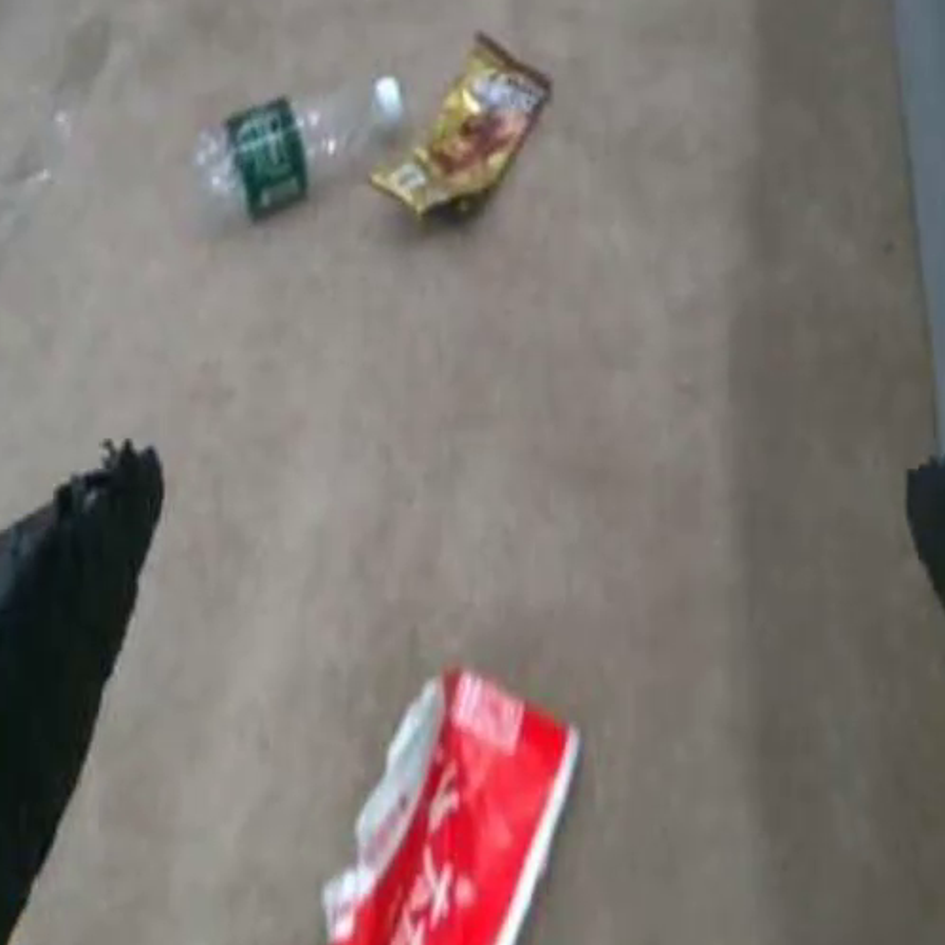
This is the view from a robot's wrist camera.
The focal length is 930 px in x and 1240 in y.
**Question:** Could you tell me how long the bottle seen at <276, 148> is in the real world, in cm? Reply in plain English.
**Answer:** Measured along its longest side, the bottle seen at <276, 148> is about 17.9 centimetres.

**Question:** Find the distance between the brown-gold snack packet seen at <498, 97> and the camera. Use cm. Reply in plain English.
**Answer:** From where the picture was taken, the brown-gold snack packet seen at <498, 97> is about 81.9 centimetres away.

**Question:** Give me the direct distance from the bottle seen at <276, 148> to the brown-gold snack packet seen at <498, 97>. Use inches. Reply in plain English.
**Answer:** The distance separating the bottle seen at <276, 148> and the brown-gold snack packet seen at <498, 97> is roughly 7.9 inches.

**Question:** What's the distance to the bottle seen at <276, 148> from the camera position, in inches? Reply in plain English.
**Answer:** The bottle seen at <276, 148> has a depth from the camera of 29.7 inches.

